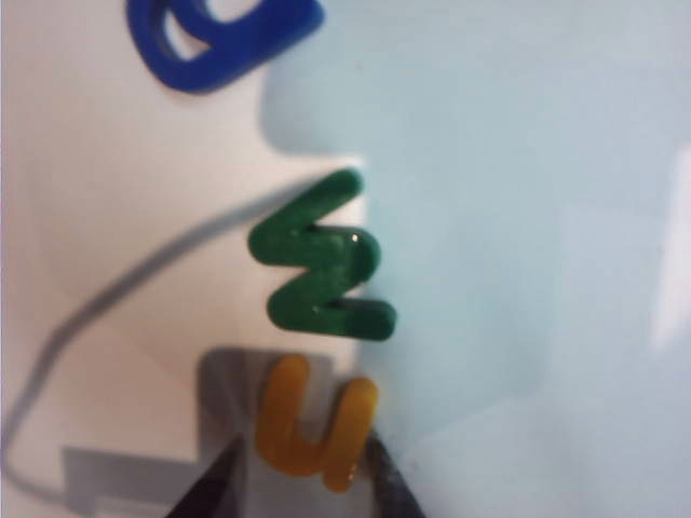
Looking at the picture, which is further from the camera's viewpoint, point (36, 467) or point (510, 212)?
point (36, 467)

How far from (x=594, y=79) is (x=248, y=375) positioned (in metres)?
0.084

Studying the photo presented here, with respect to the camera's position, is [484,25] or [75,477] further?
[75,477]

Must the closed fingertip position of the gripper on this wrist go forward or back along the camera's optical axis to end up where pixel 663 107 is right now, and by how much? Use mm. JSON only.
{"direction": "back", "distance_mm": 17}

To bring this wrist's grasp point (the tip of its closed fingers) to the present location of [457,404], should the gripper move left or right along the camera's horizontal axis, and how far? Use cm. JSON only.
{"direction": "right", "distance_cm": 3.0}

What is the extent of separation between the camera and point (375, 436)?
0.101 meters

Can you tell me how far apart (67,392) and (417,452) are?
0.079m

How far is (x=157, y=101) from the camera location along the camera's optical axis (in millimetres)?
93

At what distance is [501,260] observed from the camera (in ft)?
0.291

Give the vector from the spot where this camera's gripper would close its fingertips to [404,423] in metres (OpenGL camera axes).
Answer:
(0.020, 0.004, -0.004)

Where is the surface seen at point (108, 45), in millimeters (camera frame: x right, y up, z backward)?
(-45, 40, -92)

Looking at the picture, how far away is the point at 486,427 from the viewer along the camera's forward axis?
9.7 centimetres

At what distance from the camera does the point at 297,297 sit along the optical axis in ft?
0.306

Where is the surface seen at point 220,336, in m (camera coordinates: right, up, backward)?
(-0.027, -0.016, -0.102)

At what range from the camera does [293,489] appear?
0.108 m

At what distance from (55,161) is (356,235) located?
6.3 centimetres

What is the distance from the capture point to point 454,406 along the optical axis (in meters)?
0.097

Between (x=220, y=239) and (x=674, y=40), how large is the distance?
3.33 inches

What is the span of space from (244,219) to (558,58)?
0.203 ft

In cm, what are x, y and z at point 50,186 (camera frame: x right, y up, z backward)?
(-6.2, 1.5, -10.1)

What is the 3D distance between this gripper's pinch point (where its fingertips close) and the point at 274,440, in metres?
0.008

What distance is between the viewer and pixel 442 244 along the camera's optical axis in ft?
0.295

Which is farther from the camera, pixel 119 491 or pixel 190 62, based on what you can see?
pixel 119 491

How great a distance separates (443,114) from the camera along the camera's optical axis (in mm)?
85
